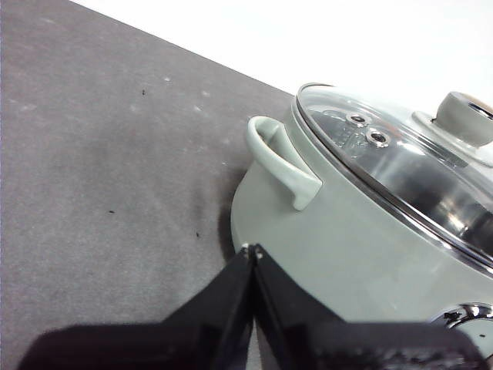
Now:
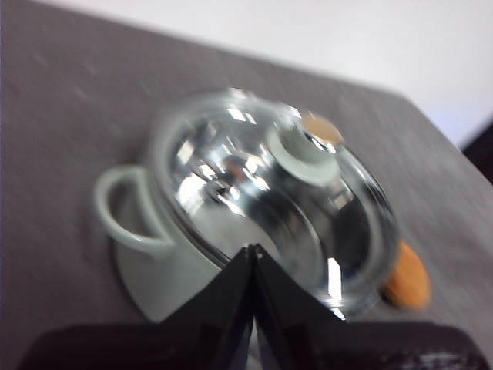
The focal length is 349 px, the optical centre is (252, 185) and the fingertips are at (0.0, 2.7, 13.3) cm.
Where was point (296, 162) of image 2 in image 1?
[451, 136]
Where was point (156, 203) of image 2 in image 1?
[299, 141]
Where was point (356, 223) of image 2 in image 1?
out of view
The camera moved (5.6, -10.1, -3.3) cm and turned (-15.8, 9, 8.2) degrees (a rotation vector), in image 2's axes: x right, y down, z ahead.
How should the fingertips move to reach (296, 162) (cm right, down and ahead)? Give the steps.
Match in image 1: (451, 136)
Lens distortion: small
Corrected for the turn = (451, 136) rotated by (15.8, -9, -8.2) degrees = (382, 14)
Parallax in y = 14 - 162 = -148 px
Pixels from centre = 14 - 185 = -171 px
Depth = (focal length * move down - pixels from centre * move ahead) / parallax = (349 * (-10.1) - (-171) * (-3.3)) / (-148) = (-3524.9 - 564.3) / (-148) = -4089.2 / (-148) = 27.6 cm
Right of the camera = (x - centre x) * depth / focal length = (296 - 252) * 27.6 / 349 = 3.5 cm
Down from the camera = (y - centre y) * depth / focal length = (162 - 185) * 27.6 / 349 = -1.8 cm
Offset = (right, down, depth) - fingertips = (3.5, -1.8, 27.6) - (0.0, 2.7, 13.3) = (3.5, -4.5, 14.3) cm
Would closing now pinch that exact spot? no
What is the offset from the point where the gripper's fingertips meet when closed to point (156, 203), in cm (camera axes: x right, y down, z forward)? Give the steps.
Match in image 1: (299, 141)
Lens distortion: small
Corrected for the turn = (299, 141) rotated by (15.8, -9, -8.2) degrees = (231, 35)
Parallax in y = 35 - 203 = -168 px
Pixels from centre = 35 - 185 = -150 px
Depth = (focal length * move down - pixels from centre * move ahead) / parallax = (349 * (-10.1) - (-150) * (-3.3)) / (-168) = (-3524.9 - 495) / (-168) = -4019.9 / (-168) = 23.9 cm
Right of the camera = (x - centre x) * depth / focal length = (156 - 252) * 23.9 / 349 = -6.6 cm
Down from the camera = (y - centre y) * depth / focal length = (203 - 185) * 23.9 / 349 = 1.2 cm
Offset = (right, down, depth) - fingertips = (-6.6, 1.2, 23.9) - (0.0, 2.7, 13.3) = (-6.6, -1.5, 10.6) cm
Would closing now pinch that exact spot? no
